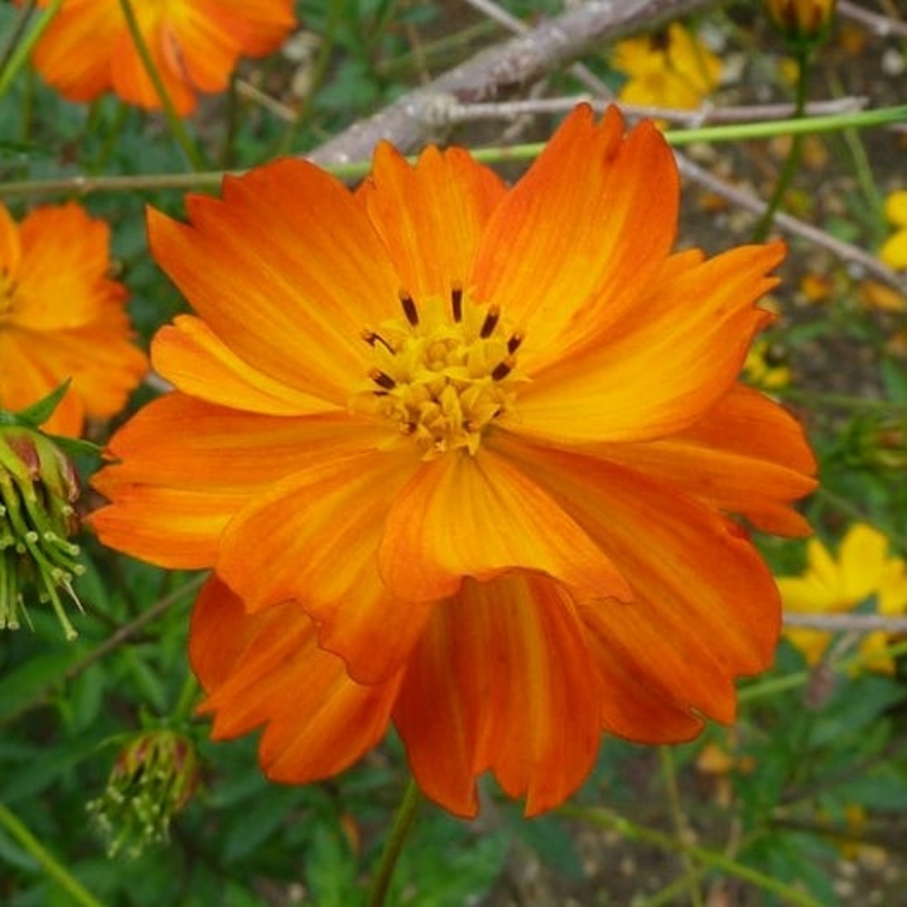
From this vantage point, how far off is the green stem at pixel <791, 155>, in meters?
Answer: 0.308 meters
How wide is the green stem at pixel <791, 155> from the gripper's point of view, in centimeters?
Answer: 0.2 centimeters
